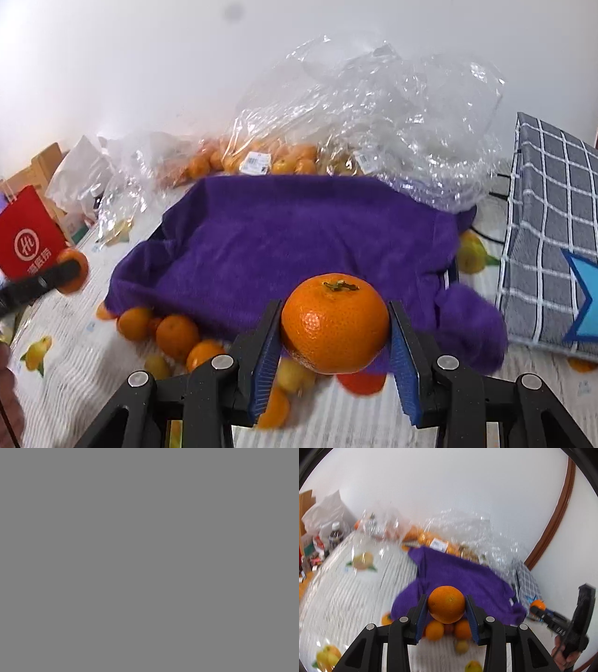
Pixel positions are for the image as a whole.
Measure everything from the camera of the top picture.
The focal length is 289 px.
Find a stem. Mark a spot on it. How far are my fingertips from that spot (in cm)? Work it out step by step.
Where the fingertips would meet: pixel (337, 313), depth ~ 12.9 cm
Stem: pixel (340, 286), depth ~ 10.5 cm
Ahead = object depth - fingertip depth = 10.5 - 12.9 = -2.4 cm
Right of the fingertips ~ 0.1 cm
Down from the fingertips ~ -1.7 cm
Total distance = sqrt(ahead**2 + right**2 + down**2) = sqrt((-2.4)**2 + 0.1**2 + (-1.7)**2) = 2.9 cm
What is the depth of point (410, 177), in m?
0.32
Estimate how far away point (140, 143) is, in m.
0.36
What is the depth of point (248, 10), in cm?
36.5
